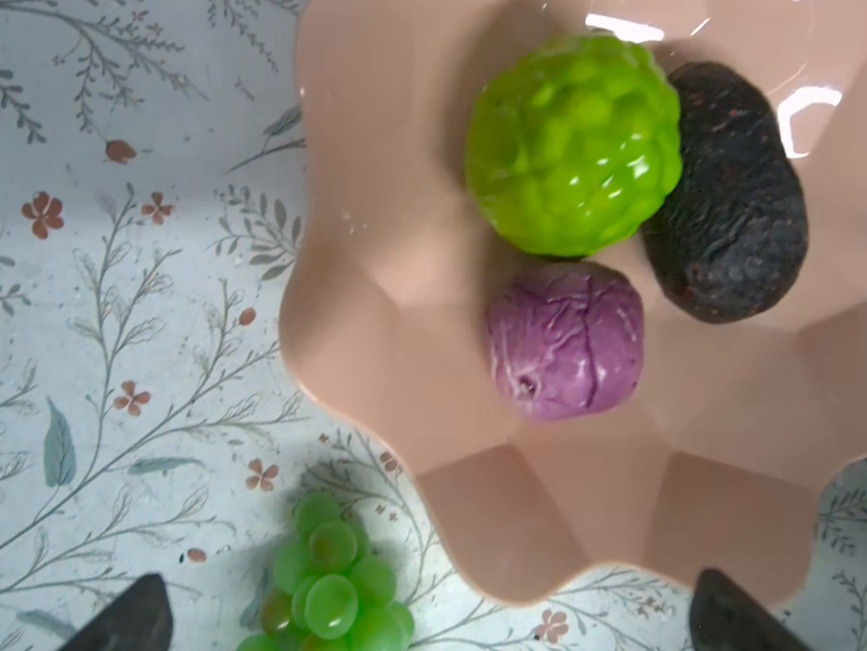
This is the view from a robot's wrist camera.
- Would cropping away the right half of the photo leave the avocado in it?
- no
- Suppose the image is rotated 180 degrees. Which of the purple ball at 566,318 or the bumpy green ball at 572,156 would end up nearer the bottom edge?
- the bumpy green ball
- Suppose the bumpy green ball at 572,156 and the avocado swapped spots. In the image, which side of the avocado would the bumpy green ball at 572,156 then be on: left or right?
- right
